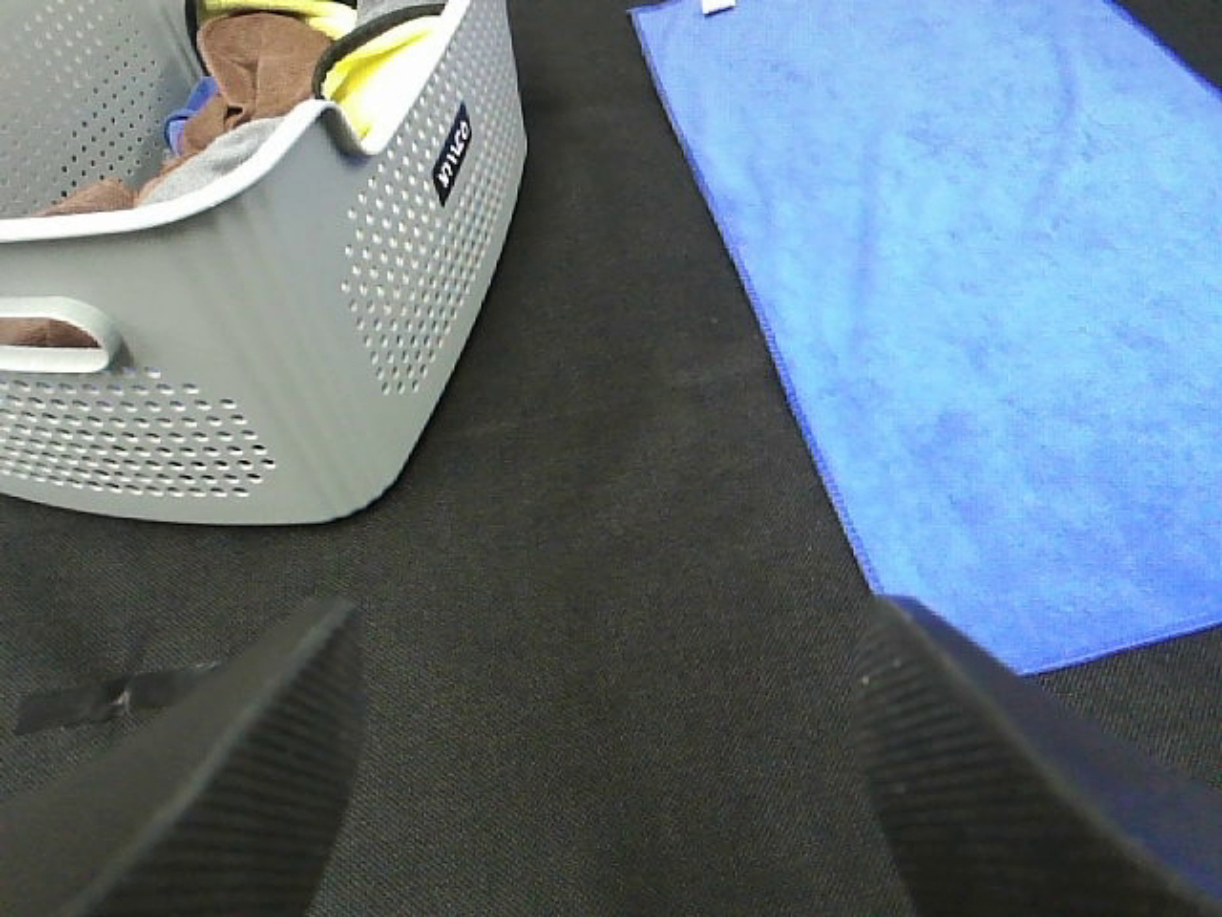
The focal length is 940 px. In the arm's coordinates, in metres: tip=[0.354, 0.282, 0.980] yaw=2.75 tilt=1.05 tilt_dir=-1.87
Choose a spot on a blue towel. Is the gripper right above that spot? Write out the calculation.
Blue towel: pixel (993, 344)
Where the gripper would land: below the image
Error right in the image ~ 0.159 m
Error up in the image ~ 0.275 m
Image right, in the arm's axes = (cos(yaw), sin(yaw)) = (cos(2.75), sin(2.75)) = (-0.924, 0.382)
Image up, in the arm's axes = (-sin(yaw), cos(yaw)) = (-0.382, -0.924)
Move = error right * image right + error up * image up = 0.159 * (-0.924, 0.382) + 0.275 * (-0.382, -0.924) = (-0.252, -0.193) m
Goal = tip + move = (0.354, 0.282) + (-0.252, -0.193) = (0.102, 0.089) m
Length of the move = sqrt((-0.252)**2 + (-0.193)**2) = 0.317 m
Lined up (within 0.02 m)? 0.317 >= 0.02, so no
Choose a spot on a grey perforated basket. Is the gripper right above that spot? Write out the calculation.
Grey perforated basket: pixel (289, 383)
Where the gripper would land: below the image
Error right in the image ~ -0.147 m
Error up in the image ~ 0.190 m
Image right, in the arm's axes = (cos(yaw), sin(yaw)) = (cos(2.75), sin(2.75)) = (-0.924, 0.382)
Image up, in the arm's axes = (-sin(yaw), cos(yaw)) = (-0.382, -0.924)
Move = error right * image right + error up * image up = -0.147 * (-0.924, 0.382) + 0.190 * (-0.382, -0.924) = (0.063, -0.232) m
Goal = tip + move = (0.354, 0.282) + (0.063, -0.232) = (0.417, 0.050) m
Length of the move = sqrt(0.063**2 + (-0.232)**2) = 0.240 m
Lined up (within 0.02 m)? 0.240 >= 0.02, so no
